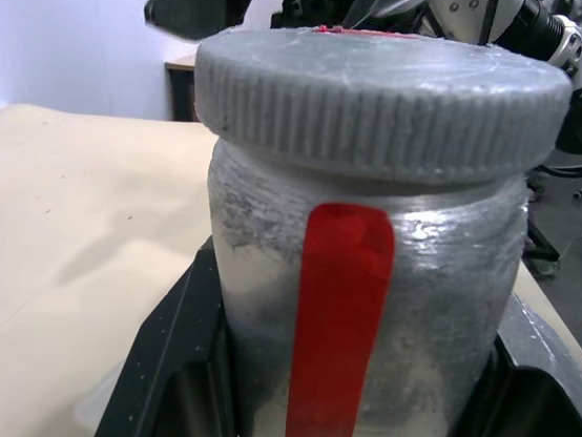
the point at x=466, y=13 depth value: 24 centimeters
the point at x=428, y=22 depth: 22 centimeters
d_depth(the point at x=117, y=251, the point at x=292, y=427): 31 centimeters
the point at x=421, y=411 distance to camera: 6 centimeters
